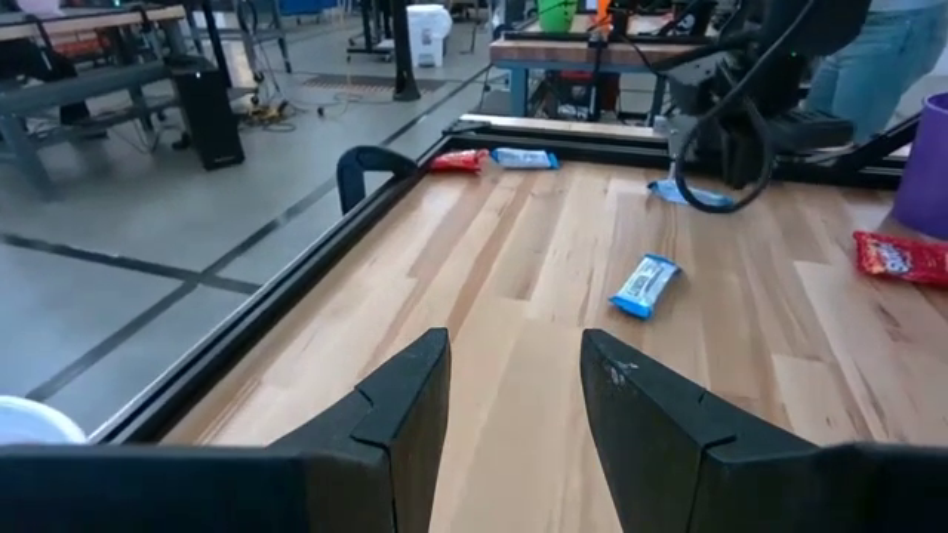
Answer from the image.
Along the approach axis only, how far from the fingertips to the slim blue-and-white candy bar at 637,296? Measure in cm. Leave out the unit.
25.8
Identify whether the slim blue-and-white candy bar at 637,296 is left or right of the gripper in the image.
right
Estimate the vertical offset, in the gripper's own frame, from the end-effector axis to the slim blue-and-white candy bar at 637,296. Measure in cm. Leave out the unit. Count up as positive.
-9.6
